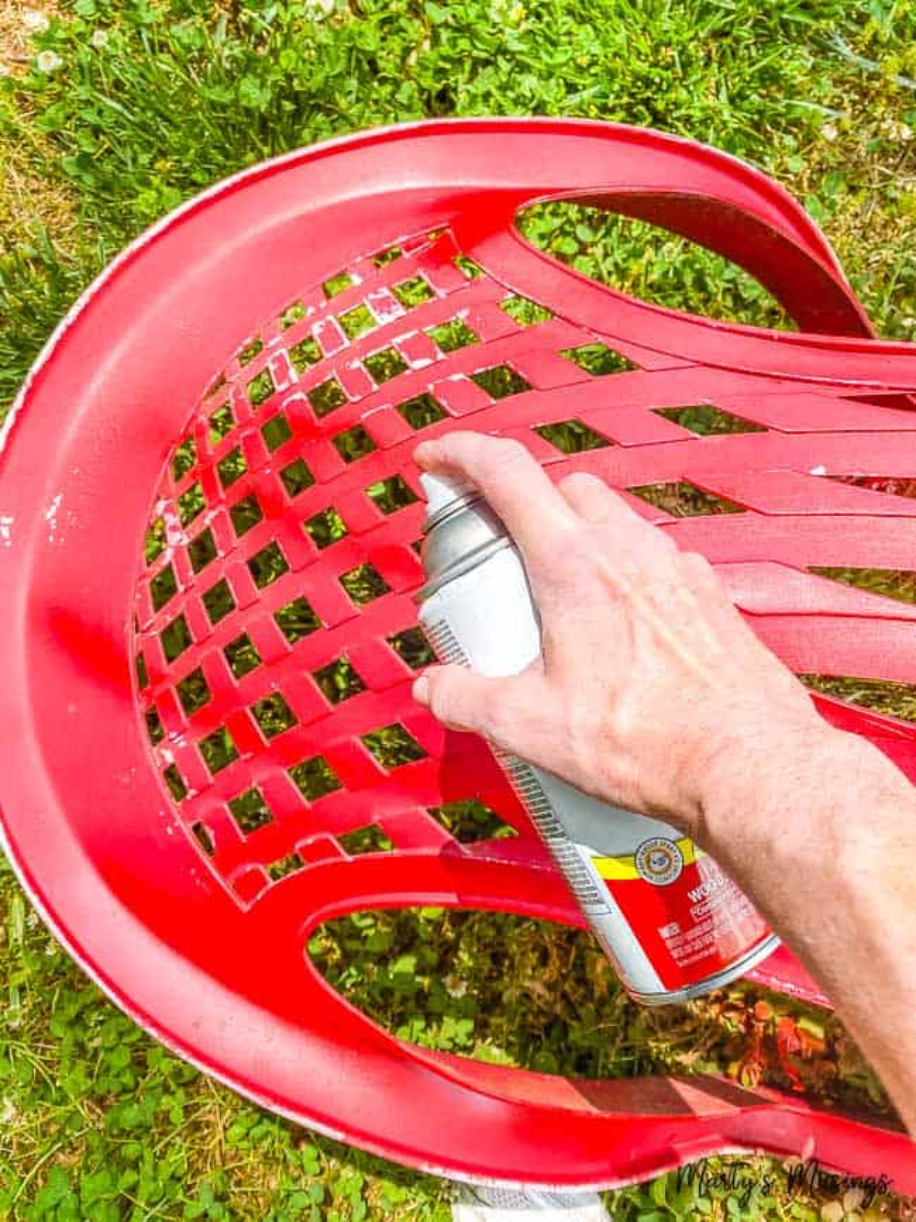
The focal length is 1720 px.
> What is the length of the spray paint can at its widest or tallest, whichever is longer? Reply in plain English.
19.0 centimetres.
